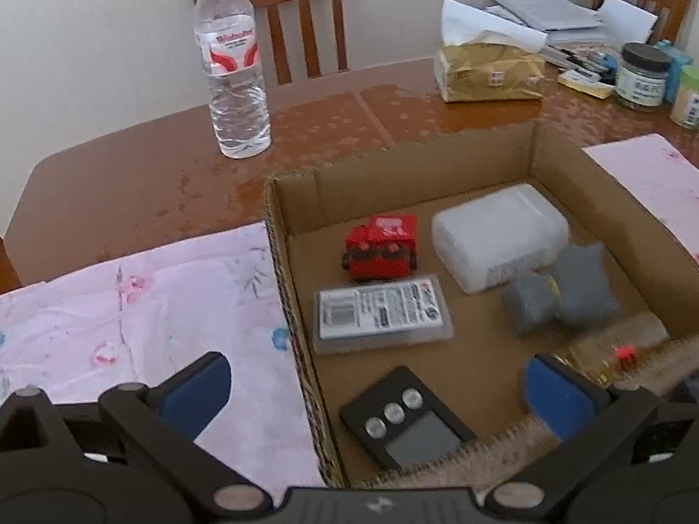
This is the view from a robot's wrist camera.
Looking at the picture, what's the actual width of the red toy?
1. 0.024 meters
2. 0.011 meters
3. 0.050 meters
4. 0.107 meters
=> 3. 0.050 meters
Of the two, the cardboard box at (474, 370) and the red toy, which is closest to the camera?
1. the cardboard box
2. the red toy
=> 1. the cardboard box
